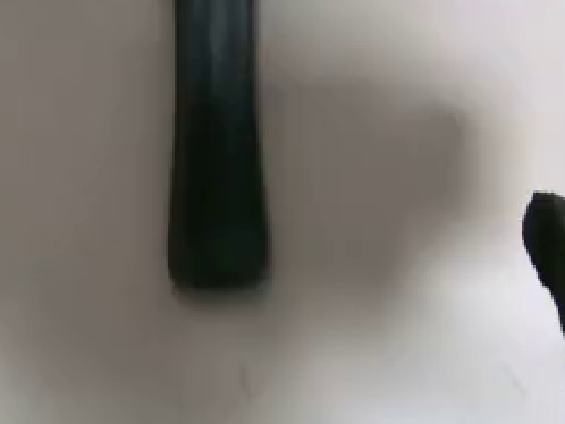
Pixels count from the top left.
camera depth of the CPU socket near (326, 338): Can't see any CPU socket.
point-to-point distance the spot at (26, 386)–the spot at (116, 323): 24 mm.
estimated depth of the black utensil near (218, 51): 152 mm.
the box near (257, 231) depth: Not in the image.
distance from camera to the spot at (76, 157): 155 mm.
